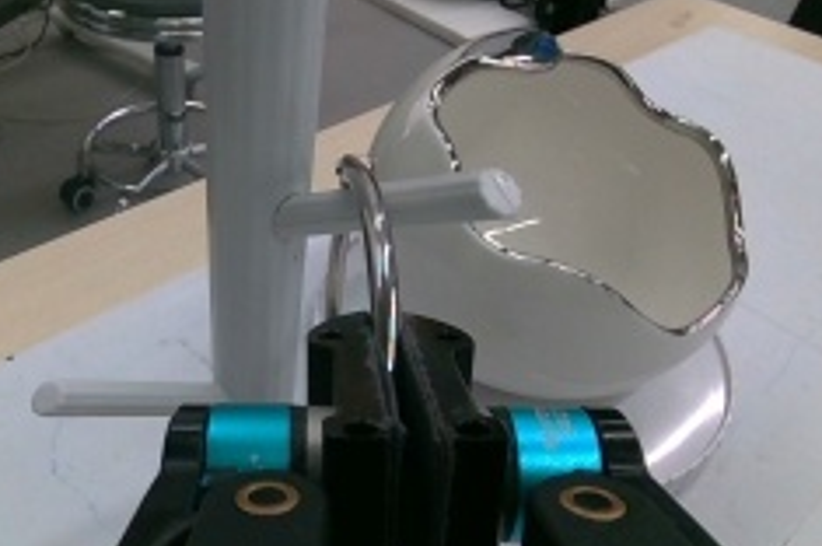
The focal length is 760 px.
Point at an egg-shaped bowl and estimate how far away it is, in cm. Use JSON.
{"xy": [599, 222], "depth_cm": 30.6}
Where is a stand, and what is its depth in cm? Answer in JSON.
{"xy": [264, 148], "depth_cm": 13.1}
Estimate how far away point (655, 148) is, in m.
0.292
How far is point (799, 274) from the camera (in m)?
0.375
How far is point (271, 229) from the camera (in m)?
0.143
